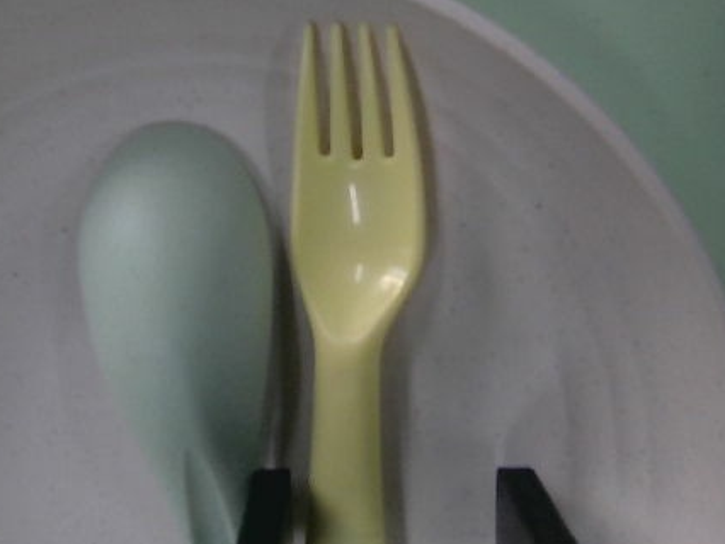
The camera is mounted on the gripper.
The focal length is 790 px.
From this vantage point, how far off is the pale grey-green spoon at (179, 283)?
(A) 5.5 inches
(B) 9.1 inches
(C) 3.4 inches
A
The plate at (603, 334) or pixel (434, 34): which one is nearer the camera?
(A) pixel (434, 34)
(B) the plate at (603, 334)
A
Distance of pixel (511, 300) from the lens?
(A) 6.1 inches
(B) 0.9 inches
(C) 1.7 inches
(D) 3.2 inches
A
